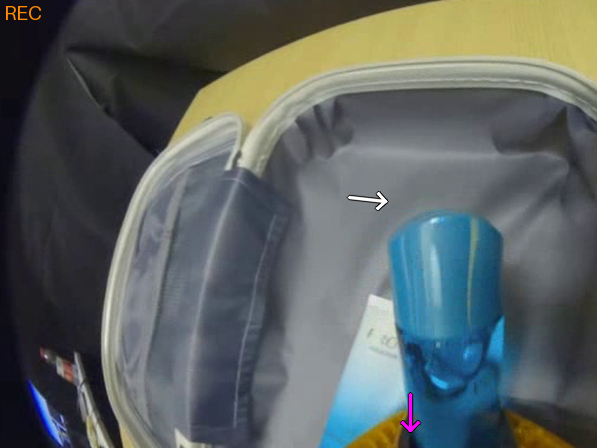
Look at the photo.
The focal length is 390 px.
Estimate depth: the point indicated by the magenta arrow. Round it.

11 cm

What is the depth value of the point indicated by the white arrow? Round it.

25 cm

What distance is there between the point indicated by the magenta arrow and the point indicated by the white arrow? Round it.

17 cm

